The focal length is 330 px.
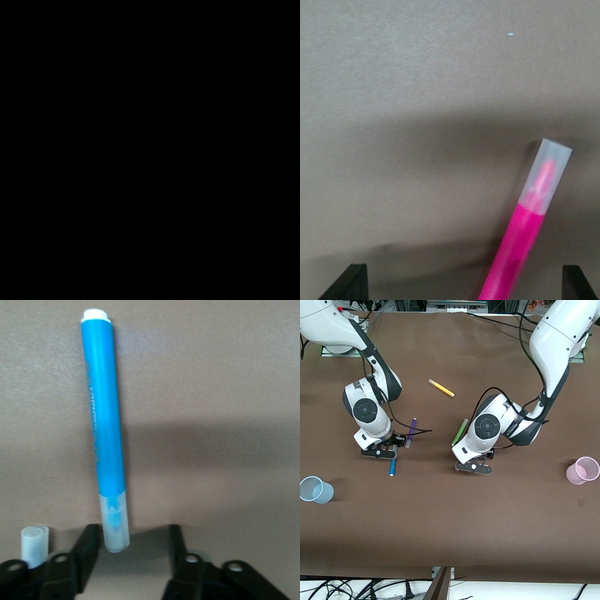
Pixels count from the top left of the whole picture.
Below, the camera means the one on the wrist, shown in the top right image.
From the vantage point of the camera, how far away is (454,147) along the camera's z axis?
0.16 metres

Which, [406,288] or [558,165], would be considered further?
[406,288]

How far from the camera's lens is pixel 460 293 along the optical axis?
0.18 m

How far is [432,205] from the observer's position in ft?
0.56

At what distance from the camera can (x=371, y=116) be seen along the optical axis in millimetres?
164

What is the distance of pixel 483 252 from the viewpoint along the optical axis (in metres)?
0.17

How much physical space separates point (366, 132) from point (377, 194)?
1.22 inches

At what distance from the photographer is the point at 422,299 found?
0.590ft

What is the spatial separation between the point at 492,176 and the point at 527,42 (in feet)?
0.22

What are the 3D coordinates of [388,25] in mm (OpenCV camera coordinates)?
(-28, -57, 156)

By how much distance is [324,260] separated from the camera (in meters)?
0.18

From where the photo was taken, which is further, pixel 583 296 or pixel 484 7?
pixel 484 7

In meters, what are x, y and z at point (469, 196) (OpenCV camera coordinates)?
(0.010, 0.024, 0.169)

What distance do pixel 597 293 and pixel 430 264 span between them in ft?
0.31

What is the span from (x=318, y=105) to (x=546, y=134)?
0.11m

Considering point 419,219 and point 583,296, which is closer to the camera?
point 583,296

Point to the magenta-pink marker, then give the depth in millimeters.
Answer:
(514,268), 159 millimeters

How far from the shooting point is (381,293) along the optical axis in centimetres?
18.0
